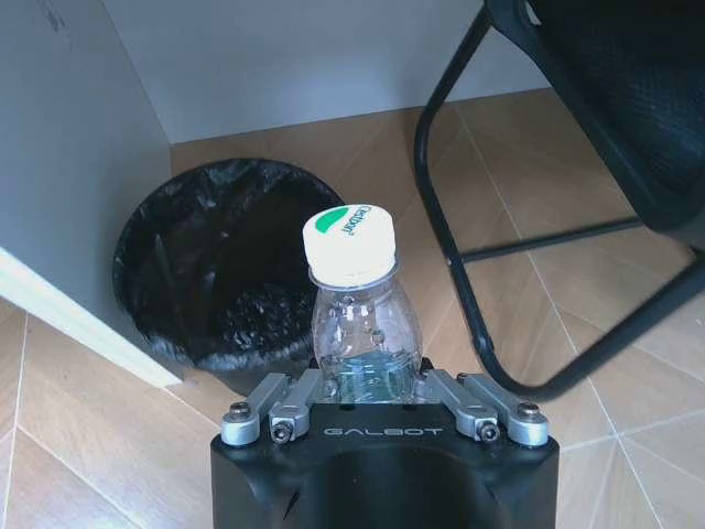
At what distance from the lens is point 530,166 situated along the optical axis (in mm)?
855

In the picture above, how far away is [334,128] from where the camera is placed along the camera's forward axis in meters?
0.892

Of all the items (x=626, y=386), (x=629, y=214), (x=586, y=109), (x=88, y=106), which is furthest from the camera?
(x=629, y=214)

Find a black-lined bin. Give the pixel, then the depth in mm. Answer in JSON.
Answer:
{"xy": [215, 276], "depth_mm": 600}

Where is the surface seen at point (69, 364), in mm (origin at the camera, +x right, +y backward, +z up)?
(-421, -647, -146)

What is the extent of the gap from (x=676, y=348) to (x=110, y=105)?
0.917 metres

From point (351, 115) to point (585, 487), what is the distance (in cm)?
77.5

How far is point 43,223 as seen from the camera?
346 millimetres

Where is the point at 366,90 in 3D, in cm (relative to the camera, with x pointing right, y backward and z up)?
(3.7, -86.8, 35.8)

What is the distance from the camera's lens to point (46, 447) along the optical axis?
0.593 metres

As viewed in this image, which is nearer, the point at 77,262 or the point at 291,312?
the point at 77,262

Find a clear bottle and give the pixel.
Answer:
(359, 297)

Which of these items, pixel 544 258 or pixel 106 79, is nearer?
pixel 106 79

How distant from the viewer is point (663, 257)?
766 mm

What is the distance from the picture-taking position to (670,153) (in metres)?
0.314

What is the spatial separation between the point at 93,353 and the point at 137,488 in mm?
215

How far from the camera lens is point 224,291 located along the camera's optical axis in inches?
25.16

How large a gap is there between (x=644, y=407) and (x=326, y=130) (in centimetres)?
73.8

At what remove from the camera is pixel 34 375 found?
638 mm
